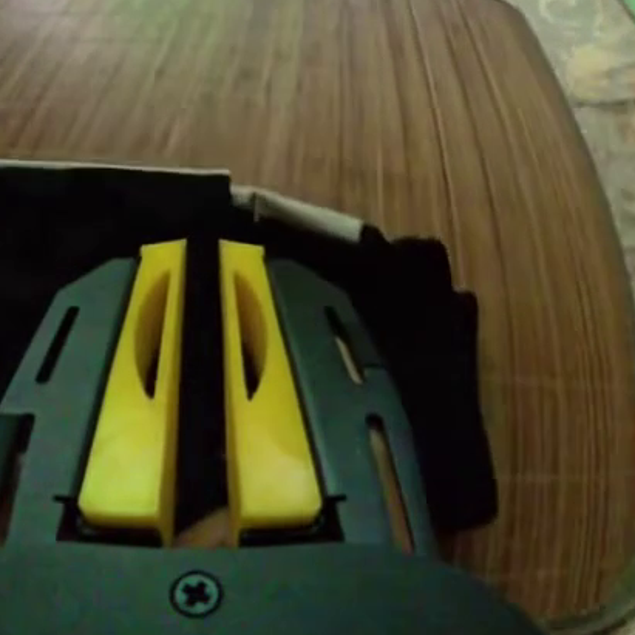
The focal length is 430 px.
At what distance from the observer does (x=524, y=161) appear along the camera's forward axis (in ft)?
1.244

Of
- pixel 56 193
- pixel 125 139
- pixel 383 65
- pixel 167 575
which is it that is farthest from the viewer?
pixel 383 65

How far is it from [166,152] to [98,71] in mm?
136

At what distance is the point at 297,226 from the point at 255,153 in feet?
0.370

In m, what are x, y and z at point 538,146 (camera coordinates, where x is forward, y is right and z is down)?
(0.392, 0.231, -0.162)

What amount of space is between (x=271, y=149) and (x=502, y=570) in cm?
34.6

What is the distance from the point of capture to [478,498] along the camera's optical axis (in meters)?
0.208

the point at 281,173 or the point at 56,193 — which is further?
the point at 281,173

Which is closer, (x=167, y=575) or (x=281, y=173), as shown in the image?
(x=167, y=575)

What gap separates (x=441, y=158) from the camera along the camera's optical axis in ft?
1.181

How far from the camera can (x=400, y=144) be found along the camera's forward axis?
0.358m

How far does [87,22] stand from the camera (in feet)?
1.158

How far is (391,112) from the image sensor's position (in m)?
0.371

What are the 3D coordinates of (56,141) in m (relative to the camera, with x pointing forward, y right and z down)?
(0.294, -0.216, -0.148)

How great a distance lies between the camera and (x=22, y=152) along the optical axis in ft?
0.932

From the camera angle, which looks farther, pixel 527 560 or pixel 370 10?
pixel 370 10

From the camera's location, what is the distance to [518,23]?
1.600 ft

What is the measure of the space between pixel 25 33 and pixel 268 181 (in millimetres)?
354

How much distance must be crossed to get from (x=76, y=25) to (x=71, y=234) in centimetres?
30.7

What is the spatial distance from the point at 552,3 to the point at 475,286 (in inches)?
20.76

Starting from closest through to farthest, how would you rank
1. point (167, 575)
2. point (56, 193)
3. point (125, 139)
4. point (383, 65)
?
point (167, 575), point (56, 193), point (125, 139), point (383, 65)

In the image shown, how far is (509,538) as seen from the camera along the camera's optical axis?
9.87 inches

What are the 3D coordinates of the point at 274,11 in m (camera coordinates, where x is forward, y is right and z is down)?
(0.404, -0.032, -0.340)
